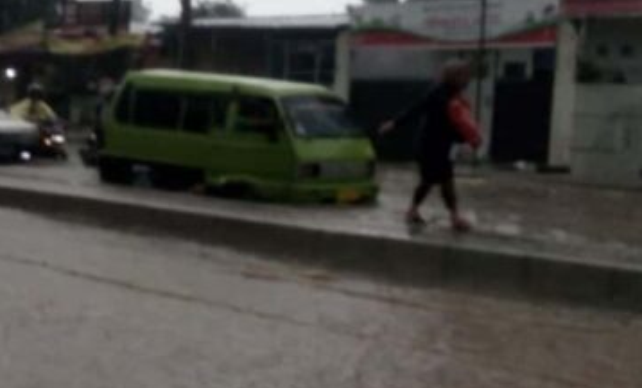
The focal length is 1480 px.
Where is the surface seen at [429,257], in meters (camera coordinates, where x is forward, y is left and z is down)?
(12.11, -0.87, 0.52)

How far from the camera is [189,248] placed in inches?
544

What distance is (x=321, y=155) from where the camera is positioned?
17.6 meters

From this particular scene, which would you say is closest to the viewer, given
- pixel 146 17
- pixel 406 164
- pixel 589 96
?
pixel 589 96

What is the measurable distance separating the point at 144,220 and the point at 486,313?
5.50 m

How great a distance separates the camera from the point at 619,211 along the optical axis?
2007cm

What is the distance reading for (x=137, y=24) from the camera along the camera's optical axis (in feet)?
196

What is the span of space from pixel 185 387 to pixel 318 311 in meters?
2.72

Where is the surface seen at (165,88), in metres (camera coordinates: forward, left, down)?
(18.71, 1.97, -1.33)

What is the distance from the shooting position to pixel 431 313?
1059 cm

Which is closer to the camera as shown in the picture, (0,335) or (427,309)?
(0,335)

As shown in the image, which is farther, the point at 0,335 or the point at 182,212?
the point at 182,212

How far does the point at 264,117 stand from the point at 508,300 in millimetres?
6946

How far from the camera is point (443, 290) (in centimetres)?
1179

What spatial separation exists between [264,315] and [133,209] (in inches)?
217

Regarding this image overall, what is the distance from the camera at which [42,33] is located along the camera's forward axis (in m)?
42.0

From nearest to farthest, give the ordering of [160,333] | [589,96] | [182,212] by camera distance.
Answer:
[160,333] → [182,212] → [589,96]

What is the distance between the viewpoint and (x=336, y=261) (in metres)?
12.9

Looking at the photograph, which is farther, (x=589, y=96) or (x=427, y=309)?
(x=589, y=96)

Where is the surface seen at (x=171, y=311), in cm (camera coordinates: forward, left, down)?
(1023, 104, 82)

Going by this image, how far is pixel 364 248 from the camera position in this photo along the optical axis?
41.5 ft

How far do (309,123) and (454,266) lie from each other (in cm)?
617

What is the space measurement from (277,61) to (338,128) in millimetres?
18593
